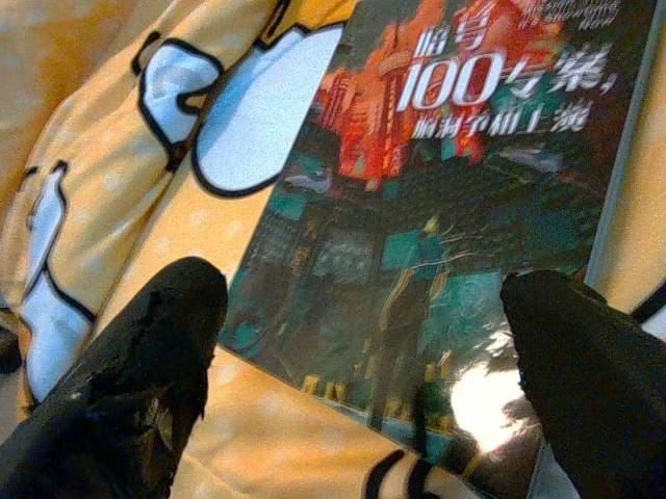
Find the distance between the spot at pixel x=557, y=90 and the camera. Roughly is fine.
15 centimeters, roughly.
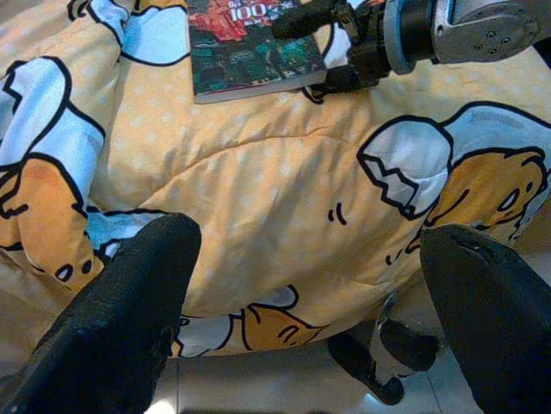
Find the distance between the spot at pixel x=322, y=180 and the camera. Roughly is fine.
36 centimeters, roughly.
